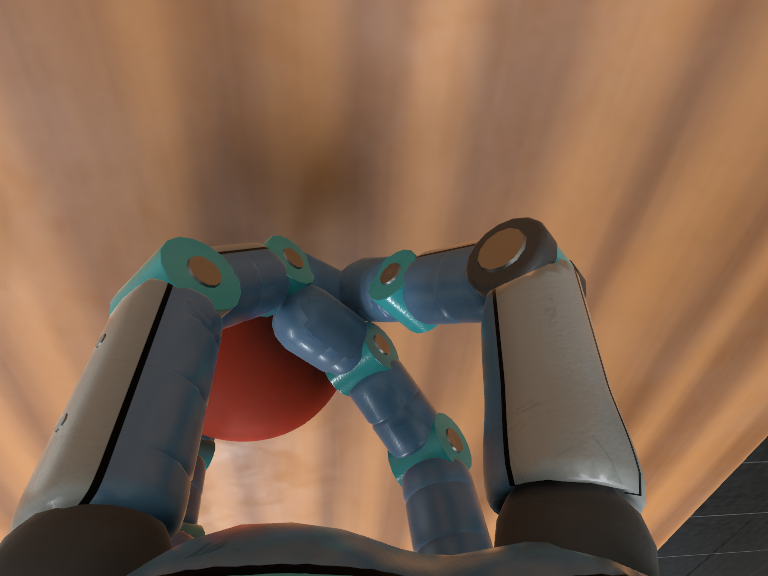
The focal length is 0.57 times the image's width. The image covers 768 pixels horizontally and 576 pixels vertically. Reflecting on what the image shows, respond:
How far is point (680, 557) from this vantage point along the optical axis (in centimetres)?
266.4

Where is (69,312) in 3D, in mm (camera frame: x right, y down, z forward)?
(-126, 10, 178)

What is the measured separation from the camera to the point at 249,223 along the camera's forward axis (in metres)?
0.161

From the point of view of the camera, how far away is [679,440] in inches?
10.76

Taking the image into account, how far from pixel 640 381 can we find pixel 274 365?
0.208m

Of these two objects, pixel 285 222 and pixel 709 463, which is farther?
pixel 709 463

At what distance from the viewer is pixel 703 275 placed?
0.194 m

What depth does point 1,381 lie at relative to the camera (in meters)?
0.197

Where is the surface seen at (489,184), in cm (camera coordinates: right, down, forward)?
(3.8, -3.7, 15.9)

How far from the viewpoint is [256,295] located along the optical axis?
84 millimetres

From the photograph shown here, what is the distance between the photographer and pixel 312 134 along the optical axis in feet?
0.471

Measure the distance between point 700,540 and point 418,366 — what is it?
3.242 meters

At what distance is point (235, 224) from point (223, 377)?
0.071m

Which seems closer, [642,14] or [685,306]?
[642,14]

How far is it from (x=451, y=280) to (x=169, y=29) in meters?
0.109

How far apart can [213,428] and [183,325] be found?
0.197ft

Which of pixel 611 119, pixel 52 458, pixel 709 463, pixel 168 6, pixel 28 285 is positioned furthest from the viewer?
pixel 709 463

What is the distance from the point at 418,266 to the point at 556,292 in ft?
0.102

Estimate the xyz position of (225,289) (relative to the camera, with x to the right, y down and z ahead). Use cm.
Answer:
(-2.6, 0.0, 7.4)

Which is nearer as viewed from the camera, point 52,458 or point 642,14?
point 52,458

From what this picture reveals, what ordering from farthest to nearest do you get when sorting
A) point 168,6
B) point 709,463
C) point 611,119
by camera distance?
1. point 709,463
2. point 611,119
3. point 168,6

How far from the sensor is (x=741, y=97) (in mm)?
148

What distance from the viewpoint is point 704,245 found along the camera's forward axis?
184 mm
